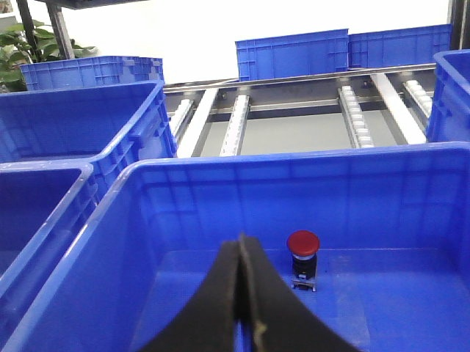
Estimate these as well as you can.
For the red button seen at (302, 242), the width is 38 mm.
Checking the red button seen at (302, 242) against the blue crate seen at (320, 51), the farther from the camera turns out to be the blue crate.
